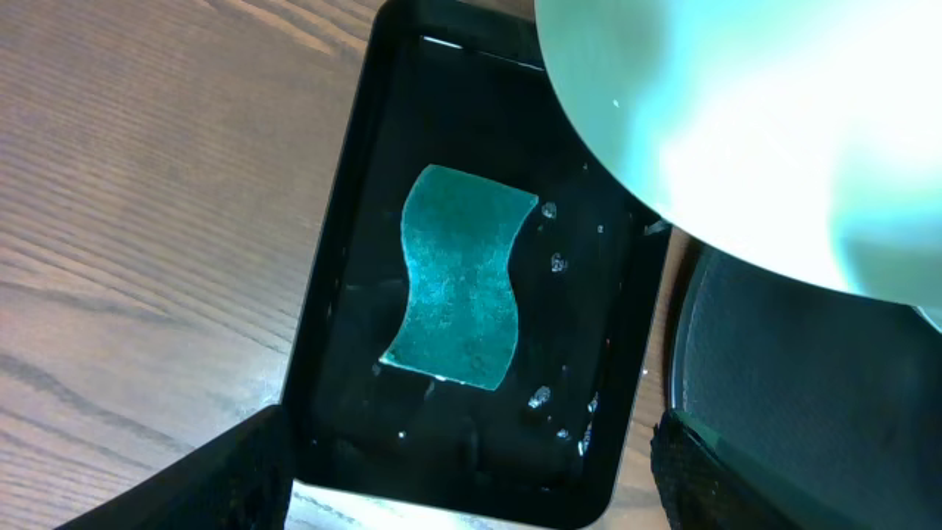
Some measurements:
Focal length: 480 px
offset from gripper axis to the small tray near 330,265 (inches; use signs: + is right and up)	-3, -2
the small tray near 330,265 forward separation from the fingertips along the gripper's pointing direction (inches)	7
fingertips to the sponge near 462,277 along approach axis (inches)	7
